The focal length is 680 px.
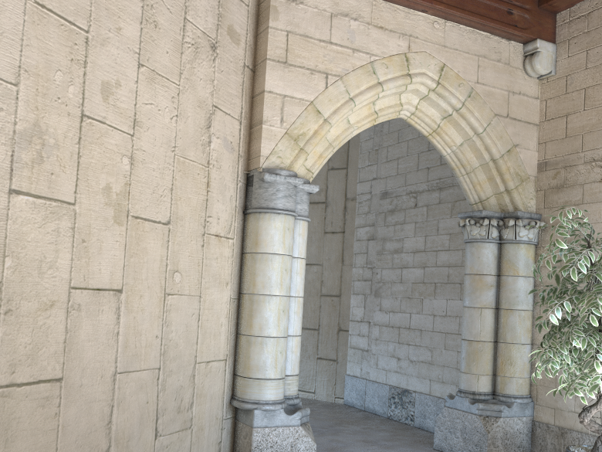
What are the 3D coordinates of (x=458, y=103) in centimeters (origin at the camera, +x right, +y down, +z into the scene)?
(105, -81, 455)

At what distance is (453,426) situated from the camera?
4.74m

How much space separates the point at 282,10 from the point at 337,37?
0.38 metres

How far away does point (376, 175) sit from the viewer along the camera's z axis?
680 cm

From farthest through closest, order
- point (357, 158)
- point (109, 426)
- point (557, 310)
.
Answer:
1. point (357, 158)
2. point (557, 310)
3. point (109, 426)

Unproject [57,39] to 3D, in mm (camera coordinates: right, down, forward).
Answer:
(-898, -689, 2607)

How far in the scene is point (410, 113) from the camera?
182 inches

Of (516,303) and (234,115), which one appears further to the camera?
(516,303)

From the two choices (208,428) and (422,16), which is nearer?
(208,428)

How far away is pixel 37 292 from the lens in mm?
2513

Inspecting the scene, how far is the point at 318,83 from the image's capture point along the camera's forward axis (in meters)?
4.09

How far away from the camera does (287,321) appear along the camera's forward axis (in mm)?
3880

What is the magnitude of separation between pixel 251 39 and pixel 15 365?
239 cm

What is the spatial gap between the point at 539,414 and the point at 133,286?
118 inches

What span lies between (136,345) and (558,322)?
7.07 feet

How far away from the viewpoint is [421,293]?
19.4ft

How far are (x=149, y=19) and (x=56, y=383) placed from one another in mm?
1625

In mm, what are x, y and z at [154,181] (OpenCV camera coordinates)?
(-670, -200, 3184)

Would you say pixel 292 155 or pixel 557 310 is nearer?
pixel 557 310

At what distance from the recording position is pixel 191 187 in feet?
11.4

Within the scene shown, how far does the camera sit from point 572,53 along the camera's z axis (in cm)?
467

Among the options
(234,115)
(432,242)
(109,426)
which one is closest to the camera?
(109,426)

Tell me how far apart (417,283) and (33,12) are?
4197 mm
